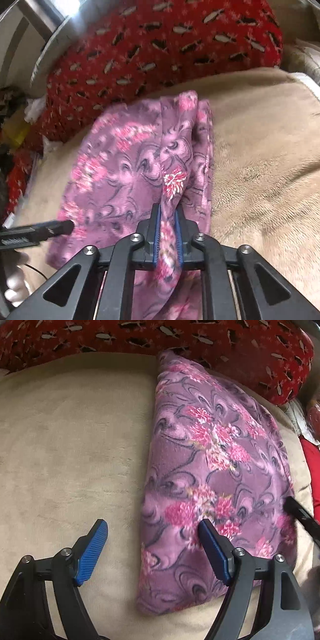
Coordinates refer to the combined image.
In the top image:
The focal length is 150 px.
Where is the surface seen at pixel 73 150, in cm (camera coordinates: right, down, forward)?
(-23.5, -2.6, 36.4)

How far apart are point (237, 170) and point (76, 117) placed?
0.554m

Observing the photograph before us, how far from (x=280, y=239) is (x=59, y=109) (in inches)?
26.34

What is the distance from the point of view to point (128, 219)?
124 mm

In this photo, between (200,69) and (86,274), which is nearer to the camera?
(86,274)

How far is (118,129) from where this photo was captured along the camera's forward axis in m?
0.211

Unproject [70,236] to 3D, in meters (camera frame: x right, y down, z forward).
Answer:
(-0.109, 0.089, 0.141)

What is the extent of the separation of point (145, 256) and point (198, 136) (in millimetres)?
132

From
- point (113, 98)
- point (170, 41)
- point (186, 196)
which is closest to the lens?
point (186, 196)

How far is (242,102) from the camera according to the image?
0.176m

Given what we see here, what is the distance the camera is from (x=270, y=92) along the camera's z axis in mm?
159

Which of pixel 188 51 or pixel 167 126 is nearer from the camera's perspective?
pixel 167 126

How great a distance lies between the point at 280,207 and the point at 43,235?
0.228 m

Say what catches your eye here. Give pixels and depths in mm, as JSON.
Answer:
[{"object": "garment", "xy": [125, 172], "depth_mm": 155}]

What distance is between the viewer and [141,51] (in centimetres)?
28.9

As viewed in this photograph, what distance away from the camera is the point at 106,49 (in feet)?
0.947

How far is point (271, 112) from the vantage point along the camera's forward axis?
5.62 inches

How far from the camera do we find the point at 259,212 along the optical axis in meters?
0.099
